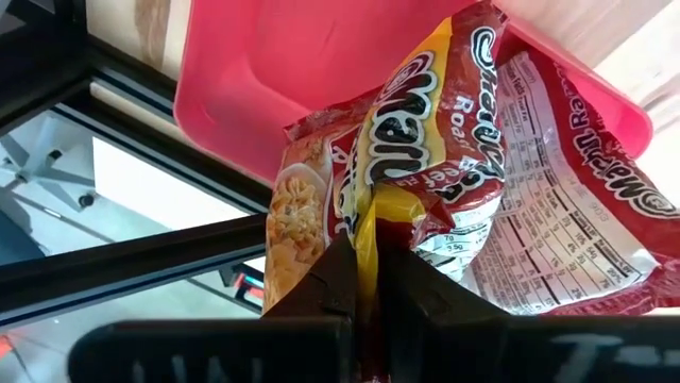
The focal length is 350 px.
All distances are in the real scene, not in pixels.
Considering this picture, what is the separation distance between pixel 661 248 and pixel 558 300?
33 millimetres

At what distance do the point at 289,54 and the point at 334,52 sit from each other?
0.089ft

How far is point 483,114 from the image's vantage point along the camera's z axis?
0.099m

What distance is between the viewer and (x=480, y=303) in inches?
2.54

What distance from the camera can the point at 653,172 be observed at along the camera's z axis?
21.0 centimetres

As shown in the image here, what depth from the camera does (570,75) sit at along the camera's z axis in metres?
0.143

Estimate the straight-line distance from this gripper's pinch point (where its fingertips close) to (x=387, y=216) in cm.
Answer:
2.7

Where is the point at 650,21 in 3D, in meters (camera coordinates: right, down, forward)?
(0.147, -0.080, 0.162)

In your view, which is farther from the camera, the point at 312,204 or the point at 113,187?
the point at 113,187

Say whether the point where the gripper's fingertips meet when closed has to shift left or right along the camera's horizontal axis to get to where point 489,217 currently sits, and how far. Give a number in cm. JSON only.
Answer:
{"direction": "right", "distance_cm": 3.4}

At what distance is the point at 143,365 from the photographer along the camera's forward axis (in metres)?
0.035

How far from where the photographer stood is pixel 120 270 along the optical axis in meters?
0.152

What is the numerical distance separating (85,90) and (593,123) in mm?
295

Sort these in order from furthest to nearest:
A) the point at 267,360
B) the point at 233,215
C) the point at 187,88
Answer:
the point at 233,215
the point at 187,88
the point at 267,360

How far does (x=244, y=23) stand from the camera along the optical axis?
0.186 meters

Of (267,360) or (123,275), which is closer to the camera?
(267,360)

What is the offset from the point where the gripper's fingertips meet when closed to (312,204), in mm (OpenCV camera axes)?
(-20, -14, 19)

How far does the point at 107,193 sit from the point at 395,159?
328 millimetres

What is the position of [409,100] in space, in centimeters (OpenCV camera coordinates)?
(1.9, -2.5, 9.6)

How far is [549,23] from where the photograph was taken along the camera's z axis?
171 mm

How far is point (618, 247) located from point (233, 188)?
235 millimetres

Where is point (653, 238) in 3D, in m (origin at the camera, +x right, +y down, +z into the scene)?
(0.097, 0.014, 0.106)

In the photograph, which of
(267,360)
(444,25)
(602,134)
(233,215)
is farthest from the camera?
(233,215)

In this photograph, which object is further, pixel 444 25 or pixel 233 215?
pixel 233 215

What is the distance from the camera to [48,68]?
0.199 m

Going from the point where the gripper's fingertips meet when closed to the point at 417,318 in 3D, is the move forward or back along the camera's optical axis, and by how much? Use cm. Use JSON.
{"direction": "back", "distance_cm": 4.4}
